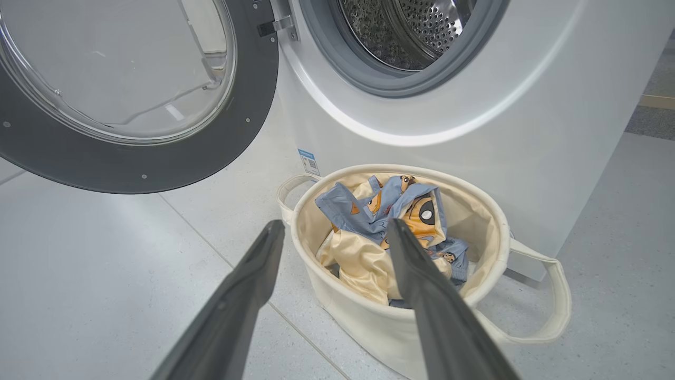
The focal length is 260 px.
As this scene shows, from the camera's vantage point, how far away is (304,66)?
542mm

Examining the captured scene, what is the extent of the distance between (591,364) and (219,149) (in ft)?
2.277

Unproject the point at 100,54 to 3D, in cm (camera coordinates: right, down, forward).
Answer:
(-31.9, -18.3, 34.3)

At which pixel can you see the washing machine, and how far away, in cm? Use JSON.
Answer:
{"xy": [474, 105], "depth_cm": 35.2}

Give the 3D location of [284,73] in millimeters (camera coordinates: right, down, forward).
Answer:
(-111, -256, 574)

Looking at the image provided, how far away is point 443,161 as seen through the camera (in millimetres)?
424

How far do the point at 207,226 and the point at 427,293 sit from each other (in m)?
0.834

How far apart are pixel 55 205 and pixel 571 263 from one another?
1.812 metres

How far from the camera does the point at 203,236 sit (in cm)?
76.1

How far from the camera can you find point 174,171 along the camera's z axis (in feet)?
1.524

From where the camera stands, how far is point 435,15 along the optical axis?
2.197 feet

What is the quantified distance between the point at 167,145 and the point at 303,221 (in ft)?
0.861

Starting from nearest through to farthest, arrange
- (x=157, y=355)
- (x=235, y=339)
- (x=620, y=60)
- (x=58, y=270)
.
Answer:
1. (x=235, y=339)
2. (x=620, y=60)
3. (x=157, y=355)
4. (x=58, y=270)

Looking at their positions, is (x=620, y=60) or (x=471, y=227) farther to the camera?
(x=471, y=227)

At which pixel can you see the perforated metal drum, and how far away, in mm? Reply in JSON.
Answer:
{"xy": [406, 27], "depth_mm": 716}

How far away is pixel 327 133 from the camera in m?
0.599

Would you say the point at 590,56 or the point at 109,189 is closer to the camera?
the point at 590,56

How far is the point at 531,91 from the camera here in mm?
282

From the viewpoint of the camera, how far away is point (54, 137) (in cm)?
34.3

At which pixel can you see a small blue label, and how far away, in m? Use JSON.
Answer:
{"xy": [308, 161], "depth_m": 0.744}
